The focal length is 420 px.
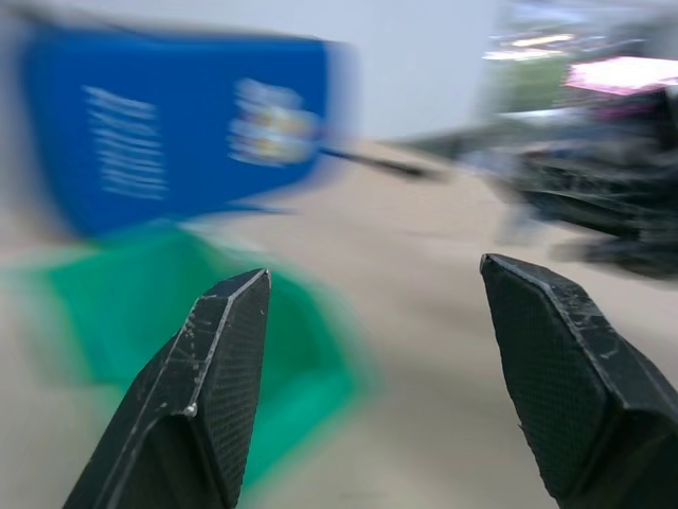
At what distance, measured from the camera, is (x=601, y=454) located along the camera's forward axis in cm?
6.1

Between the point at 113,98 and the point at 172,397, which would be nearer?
the point at 172,397

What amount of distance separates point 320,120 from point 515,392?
49.1 centimetres

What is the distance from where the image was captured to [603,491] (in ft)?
0.204

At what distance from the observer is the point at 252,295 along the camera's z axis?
0.087 m

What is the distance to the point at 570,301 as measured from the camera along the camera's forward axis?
72 millimetres

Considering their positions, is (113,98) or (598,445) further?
(113,98)

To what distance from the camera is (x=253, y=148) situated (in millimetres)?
472

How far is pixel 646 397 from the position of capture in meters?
0.057

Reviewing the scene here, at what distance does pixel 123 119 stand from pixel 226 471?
37.9 centimetres

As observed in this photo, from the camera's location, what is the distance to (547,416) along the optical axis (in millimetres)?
72

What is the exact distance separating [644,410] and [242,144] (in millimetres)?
452

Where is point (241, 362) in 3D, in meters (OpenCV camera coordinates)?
(-0.018, 0.019, 0.076)

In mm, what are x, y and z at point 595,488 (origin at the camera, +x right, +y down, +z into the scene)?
(39, 36, 63)

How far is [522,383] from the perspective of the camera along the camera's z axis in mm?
82

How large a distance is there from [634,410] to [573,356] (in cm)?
1.1

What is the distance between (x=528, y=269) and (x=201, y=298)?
0.066m

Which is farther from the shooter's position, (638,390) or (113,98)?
(113,98)

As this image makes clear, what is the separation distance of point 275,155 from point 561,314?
0.463 metres

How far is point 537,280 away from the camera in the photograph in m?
0.080

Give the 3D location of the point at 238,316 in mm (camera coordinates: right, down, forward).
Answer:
(-18, 11, 77)
